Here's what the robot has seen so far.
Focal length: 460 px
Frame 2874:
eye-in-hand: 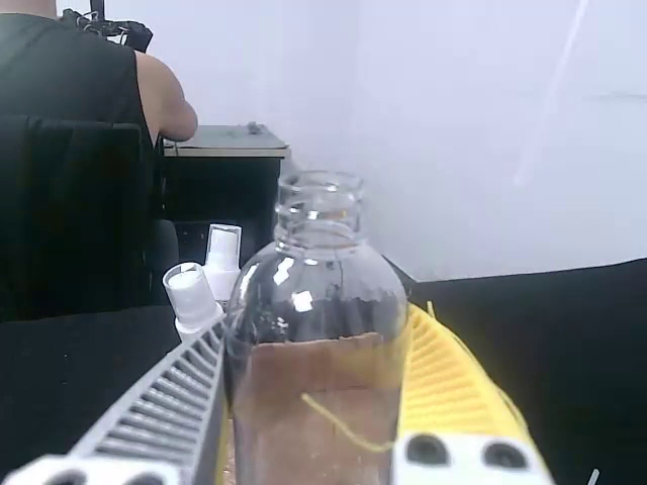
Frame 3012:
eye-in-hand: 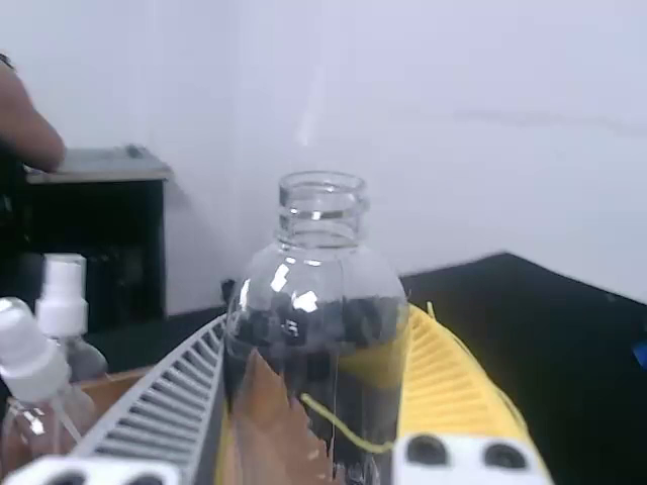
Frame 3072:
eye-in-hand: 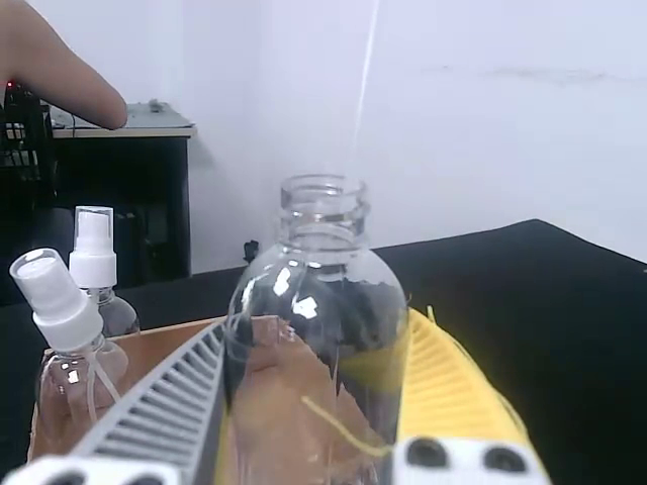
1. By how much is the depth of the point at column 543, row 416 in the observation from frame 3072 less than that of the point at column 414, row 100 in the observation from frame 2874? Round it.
92 cm
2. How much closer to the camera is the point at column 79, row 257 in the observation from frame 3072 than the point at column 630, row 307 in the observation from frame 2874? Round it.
30 cm
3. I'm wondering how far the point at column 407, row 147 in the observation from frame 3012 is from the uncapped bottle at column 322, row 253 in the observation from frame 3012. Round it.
87 cm
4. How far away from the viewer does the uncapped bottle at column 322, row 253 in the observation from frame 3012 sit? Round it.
10 cm
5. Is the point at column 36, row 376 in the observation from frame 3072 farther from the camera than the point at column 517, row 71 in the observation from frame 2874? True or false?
false
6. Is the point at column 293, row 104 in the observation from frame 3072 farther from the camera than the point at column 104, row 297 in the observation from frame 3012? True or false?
false
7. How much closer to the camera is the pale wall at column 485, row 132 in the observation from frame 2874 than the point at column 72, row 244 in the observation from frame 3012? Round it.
58 cm
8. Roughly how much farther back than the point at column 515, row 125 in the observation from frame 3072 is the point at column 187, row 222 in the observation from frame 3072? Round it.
97 cm
